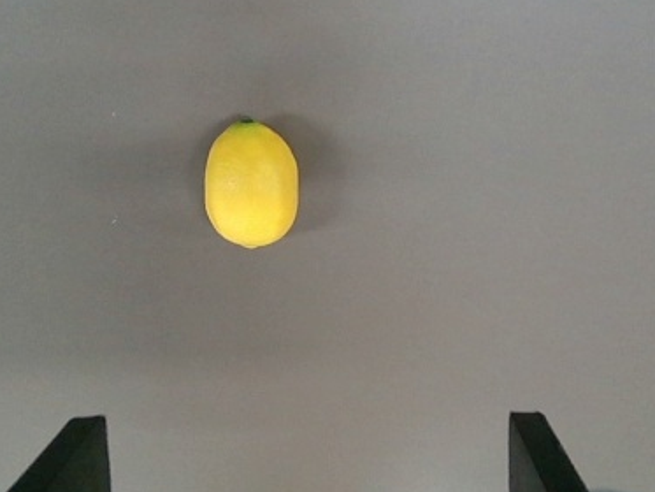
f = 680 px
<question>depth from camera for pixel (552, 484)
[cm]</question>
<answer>Somewhere near 12.2 cm.</answer>
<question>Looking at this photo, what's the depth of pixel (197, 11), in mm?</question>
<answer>Close to 447 mm.</answer>
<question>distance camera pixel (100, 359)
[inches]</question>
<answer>The depth is 22.3 in.</answer>
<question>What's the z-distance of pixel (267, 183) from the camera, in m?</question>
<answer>Approximately 0.436 m.</answer>
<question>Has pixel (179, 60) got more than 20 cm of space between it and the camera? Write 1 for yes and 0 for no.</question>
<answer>1</answer>
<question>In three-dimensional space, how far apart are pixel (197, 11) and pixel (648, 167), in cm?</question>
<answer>Somewhere around 33.5 cm.</answer>
